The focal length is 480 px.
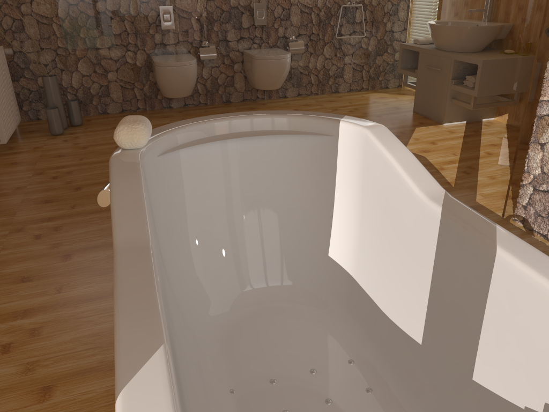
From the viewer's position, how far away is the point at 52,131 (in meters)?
3.90

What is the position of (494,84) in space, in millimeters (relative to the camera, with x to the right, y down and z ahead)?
(1650, -910, 3564)

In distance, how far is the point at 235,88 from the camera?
188 inches

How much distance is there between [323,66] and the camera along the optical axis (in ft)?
16.3

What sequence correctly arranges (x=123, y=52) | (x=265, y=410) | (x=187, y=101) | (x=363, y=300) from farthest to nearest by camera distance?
(x=187, y=101) > (x=123, y=52) > (x=363, y=300) > (x=265, y=410)

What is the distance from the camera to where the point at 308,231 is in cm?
177

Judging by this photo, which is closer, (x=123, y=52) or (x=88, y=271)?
(x=88, y=271)

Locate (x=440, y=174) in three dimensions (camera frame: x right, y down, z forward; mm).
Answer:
(1044, -197, 2991)

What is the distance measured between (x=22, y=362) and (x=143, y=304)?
3.23 feet

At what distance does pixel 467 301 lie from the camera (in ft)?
3.71

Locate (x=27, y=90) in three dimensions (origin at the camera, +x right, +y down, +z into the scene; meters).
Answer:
(-2.20, -1.03, 4.23)

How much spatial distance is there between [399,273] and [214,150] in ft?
2.47

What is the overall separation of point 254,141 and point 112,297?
2.77 feet

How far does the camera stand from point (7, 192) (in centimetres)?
287

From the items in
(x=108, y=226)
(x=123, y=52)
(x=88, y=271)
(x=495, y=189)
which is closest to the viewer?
(x=88, y=271)

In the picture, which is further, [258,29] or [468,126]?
[258,29]

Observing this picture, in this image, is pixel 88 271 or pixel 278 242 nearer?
pixel 278 242

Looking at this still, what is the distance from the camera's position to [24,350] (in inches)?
64.0

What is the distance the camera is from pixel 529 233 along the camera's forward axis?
2273mm

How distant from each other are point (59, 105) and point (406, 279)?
357 centimetres

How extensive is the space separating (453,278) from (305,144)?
74 centimetres

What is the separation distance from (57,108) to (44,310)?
252cm

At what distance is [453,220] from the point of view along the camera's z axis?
45.6 inches
